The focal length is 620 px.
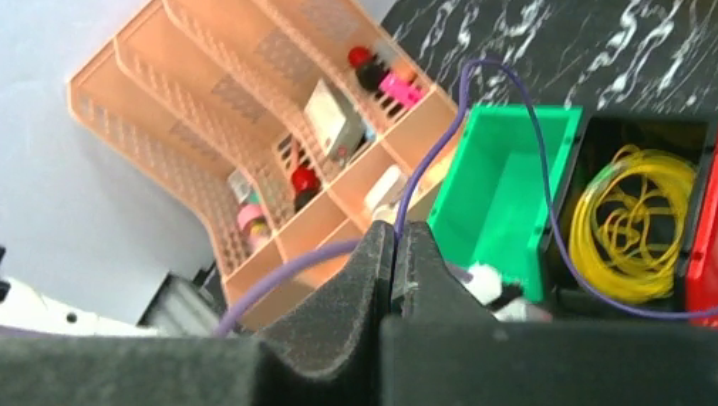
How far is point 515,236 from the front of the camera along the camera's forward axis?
612 mm

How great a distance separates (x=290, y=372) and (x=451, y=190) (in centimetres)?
55.9

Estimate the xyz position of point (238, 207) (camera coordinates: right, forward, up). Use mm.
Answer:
(-165, 885, -5)

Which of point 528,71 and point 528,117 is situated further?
point 528,71

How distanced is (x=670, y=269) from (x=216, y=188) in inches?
23.78

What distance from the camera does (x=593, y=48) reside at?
659 millimetres

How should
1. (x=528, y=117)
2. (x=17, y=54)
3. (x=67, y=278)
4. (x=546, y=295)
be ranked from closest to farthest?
1. (x=546, y=295)
2. (x=528, y=117)
3. (x=17, y=54)
4. (x=67, y=278)

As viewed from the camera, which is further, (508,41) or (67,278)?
(67,278)

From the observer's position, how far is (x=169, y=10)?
0.706 metres

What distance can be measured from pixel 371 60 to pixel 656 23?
368 mm

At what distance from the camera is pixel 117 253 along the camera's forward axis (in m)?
0.882

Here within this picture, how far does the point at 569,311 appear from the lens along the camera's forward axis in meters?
0.510

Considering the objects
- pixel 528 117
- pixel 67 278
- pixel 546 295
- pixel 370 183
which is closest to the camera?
pixel 546 295

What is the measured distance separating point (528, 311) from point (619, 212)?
0.782 feet

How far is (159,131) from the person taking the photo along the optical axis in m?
0.835

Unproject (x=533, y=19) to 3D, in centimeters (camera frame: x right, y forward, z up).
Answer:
(21.8, 73.5, 22.9)

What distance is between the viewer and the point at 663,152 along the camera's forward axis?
1.732 ft

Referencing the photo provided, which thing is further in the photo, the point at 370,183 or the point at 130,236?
the point at 130,236

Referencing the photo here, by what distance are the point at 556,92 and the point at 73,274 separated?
2.155 ft

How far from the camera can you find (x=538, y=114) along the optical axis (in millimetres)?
564

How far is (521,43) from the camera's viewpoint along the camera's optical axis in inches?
28.74

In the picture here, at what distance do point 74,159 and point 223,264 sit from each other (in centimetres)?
24.2

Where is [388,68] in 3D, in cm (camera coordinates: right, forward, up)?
(4.3, 85.5, 18.8)
